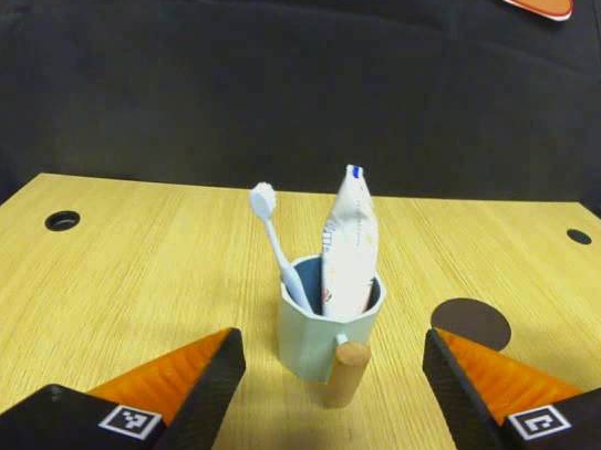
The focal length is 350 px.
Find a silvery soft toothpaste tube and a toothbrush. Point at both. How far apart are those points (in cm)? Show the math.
Silvery soft toothpaste tube: at (352, 229), depth ≈ 23.6 cm
Toothbrush: at (263, 196), depth ≈ 23.4 cm
Gap in the image plane ≈ 6.5 cm
Depth gap = 23.6 - 23.4 = 0.2 cm
Straight-line distance = sqrt(gap in the image plane^2 + depth gap^2) = sqrt(6.5^2 + 0.2^2) = 6.5 cm
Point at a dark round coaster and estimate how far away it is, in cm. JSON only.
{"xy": [465, 317], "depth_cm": 36.0}
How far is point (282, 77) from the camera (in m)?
0.477
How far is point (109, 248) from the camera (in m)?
0.393
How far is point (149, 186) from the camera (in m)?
0.551
